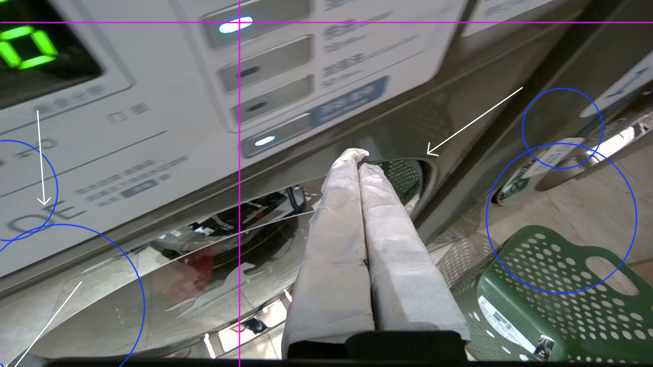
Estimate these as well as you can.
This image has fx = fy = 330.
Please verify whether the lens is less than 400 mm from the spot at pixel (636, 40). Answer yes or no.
Yes
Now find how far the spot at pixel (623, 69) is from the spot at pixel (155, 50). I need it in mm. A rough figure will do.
Approximately 369 mm
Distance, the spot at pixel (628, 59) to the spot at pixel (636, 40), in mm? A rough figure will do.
Approximately 28 mm
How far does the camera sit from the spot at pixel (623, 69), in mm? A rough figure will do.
Approximately 286 mm
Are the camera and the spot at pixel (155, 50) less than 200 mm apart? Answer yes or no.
Yes
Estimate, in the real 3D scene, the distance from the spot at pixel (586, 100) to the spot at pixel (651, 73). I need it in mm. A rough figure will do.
Approximately 51 mm
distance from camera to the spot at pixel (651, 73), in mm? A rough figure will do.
Approximately 306 mm
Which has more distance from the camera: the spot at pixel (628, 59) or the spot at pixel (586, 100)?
The spot at pixel (586, 100)
